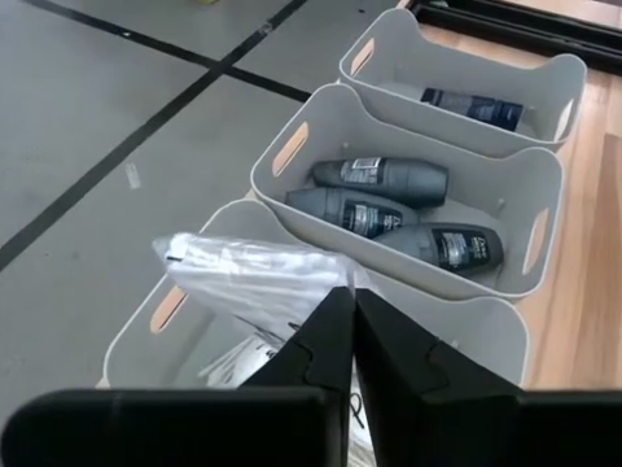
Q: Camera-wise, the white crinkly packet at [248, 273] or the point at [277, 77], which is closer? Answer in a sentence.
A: That's the white crinkly packet at [248, 273].
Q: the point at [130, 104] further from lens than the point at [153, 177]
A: yes
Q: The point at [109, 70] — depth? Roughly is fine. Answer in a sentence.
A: It's 1.9 m away.
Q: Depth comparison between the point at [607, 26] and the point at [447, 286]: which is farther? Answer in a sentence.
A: The point at [607, 26] is more distant.
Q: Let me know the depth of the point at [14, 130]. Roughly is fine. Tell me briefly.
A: Estimated at 1.6 m.
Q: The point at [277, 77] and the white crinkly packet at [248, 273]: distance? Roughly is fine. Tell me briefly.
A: Estimated: 1.9 m.
